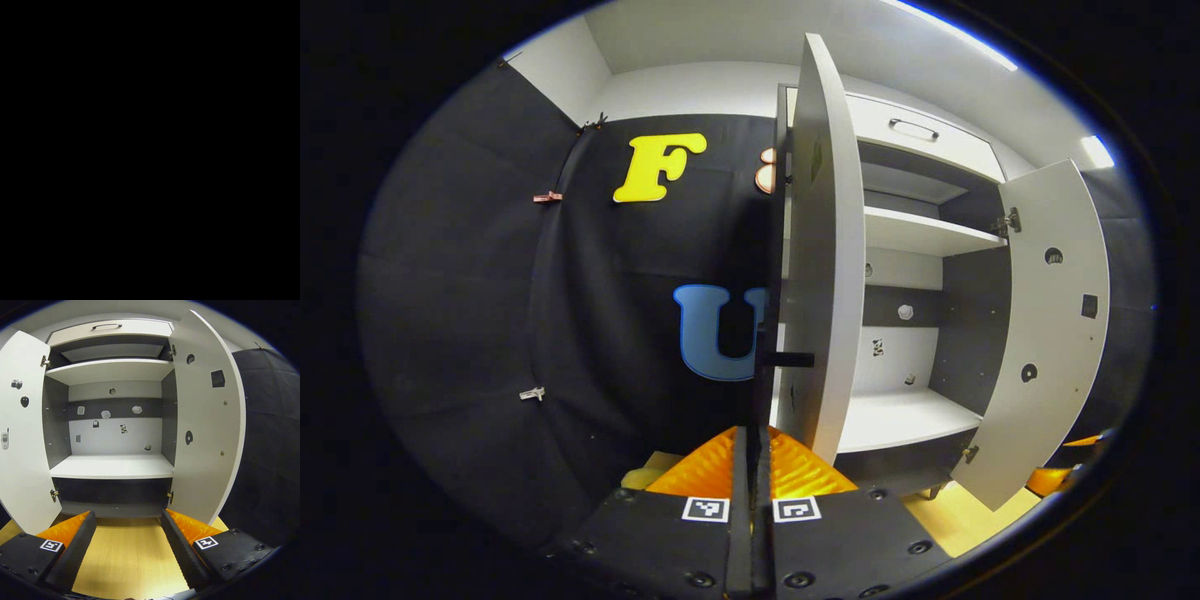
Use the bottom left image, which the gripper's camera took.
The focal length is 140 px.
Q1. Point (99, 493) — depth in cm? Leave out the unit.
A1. 58.1

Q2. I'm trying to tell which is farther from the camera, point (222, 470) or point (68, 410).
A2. point (68, 410)

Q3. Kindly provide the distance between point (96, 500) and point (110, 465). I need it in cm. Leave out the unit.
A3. 20.3

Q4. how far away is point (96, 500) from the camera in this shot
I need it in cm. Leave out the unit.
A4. 52.4

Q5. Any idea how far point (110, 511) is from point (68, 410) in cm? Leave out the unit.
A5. 57.9

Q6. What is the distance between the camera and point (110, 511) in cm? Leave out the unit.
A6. 46.4

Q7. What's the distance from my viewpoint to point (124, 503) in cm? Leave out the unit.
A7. 52.2

